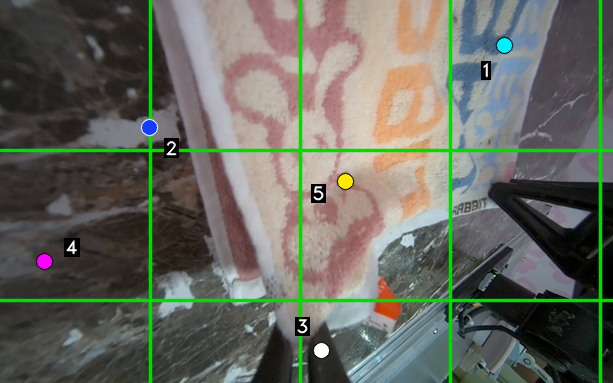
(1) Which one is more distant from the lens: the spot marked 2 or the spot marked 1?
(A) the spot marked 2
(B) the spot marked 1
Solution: (B) the spot marked 1
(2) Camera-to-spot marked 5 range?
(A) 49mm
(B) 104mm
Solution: (B) 104mm
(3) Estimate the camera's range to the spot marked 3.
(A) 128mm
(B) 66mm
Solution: (B) 66mm
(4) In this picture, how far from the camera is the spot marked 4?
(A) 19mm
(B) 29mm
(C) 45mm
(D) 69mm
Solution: (D) 69mm
